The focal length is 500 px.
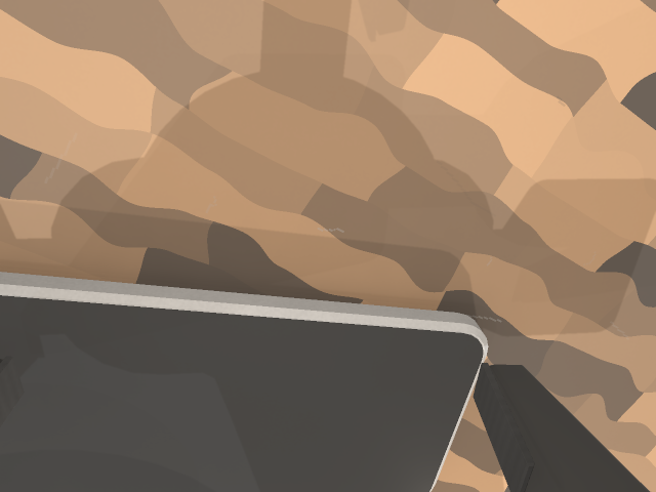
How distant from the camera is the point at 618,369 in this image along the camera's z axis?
155mm

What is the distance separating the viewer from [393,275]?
129 mm

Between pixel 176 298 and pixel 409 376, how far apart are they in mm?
64

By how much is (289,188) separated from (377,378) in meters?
0.057

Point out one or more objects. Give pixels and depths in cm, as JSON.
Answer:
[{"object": "phone", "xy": [227, 390], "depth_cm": 12.9}]

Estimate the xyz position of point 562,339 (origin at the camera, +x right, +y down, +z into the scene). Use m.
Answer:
(0.069, 0.028, 0.146)

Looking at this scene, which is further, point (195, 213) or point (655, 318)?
point (655, 318)

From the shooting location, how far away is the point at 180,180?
0.111 meters

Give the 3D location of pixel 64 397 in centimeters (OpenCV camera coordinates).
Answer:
(-6.6, 3.8, 12.4)

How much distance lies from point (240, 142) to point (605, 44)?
0.083 meters

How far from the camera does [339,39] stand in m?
0.102

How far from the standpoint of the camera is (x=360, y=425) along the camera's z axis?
14.1cm

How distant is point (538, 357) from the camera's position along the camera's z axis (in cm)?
14.8

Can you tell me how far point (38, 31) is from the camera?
3.74 inches

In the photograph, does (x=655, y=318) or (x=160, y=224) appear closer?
(x=160, y=224)

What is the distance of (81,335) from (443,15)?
0.352 feet

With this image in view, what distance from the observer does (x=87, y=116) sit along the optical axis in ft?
0.338

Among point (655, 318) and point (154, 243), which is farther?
point (655, 318)
